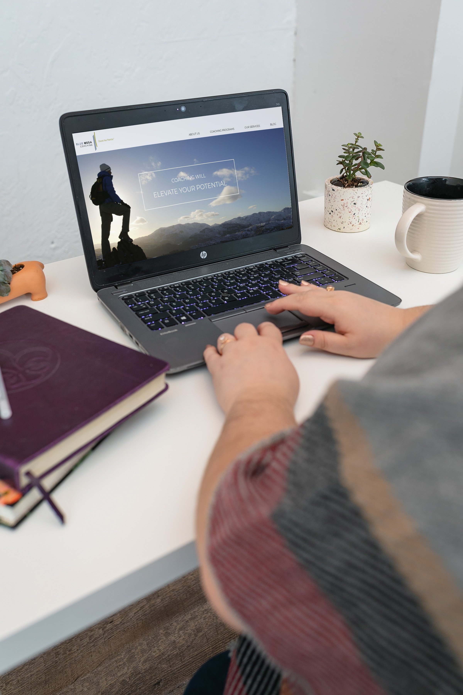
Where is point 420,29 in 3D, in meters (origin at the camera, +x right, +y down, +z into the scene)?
(0.67, -1.12, 1.85)

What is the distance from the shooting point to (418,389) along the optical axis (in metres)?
0.27

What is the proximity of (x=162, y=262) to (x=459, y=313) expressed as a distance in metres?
0.62

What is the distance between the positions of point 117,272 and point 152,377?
34 cm

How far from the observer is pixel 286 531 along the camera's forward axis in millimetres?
308

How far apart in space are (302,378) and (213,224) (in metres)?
0.38

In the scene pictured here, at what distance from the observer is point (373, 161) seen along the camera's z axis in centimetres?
103

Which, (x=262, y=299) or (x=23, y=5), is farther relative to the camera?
(x=23, y=5)

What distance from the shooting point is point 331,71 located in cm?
233

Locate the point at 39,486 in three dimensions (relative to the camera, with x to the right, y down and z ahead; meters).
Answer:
(-0.17, 0.12, 0.45)

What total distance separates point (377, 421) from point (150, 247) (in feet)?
2.13

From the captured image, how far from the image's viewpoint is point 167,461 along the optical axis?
21.2 inches

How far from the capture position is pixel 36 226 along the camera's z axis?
2119mm

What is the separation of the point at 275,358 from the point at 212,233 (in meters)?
0.38

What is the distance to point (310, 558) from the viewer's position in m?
0.30

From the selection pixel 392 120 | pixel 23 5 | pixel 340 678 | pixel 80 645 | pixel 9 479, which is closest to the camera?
pixel 340 678

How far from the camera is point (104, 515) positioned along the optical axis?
0.48 meters

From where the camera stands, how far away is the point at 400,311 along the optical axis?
2.34 feet

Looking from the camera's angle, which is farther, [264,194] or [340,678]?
[264,194]

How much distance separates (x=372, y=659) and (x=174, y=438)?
0.32 meters

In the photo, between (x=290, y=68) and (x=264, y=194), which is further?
(x=290, y=68)

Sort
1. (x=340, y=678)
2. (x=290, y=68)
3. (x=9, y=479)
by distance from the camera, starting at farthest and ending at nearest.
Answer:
(x=290, y=68)
(x=9, y=479)
(x=340, y=678)

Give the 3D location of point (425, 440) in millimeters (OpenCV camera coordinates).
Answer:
(98, 47, 266)
